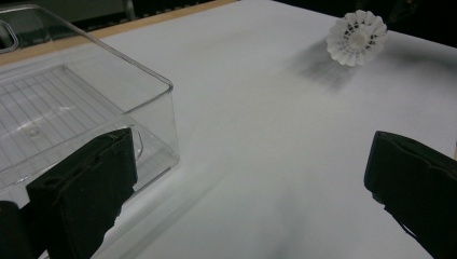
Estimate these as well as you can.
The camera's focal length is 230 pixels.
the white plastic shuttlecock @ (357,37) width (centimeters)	6.5
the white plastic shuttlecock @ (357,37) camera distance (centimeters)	29.6
